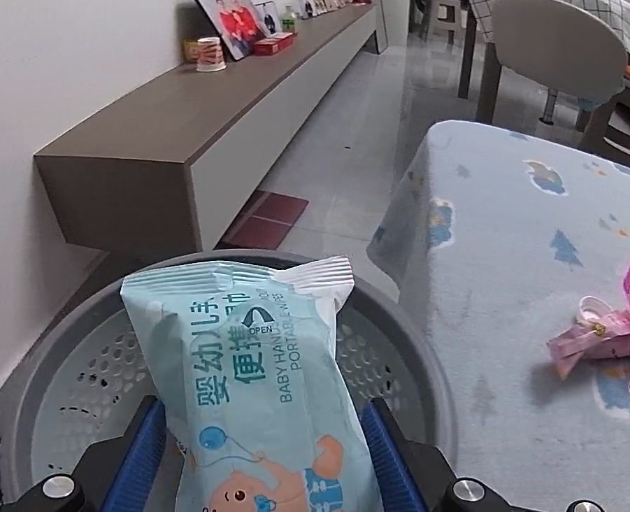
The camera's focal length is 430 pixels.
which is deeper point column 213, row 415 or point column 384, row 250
Of point column 213, row 415 and point column 384, row 250, the more remote from the camera is point column 384, row 250.
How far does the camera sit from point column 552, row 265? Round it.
From where the picture was taken, point column 552, row 265 is about 36 centimeters away.
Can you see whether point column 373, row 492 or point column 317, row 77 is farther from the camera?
As for point column 373, row 492 and point column 317, row 77, the farther away is point column 317, row 77.
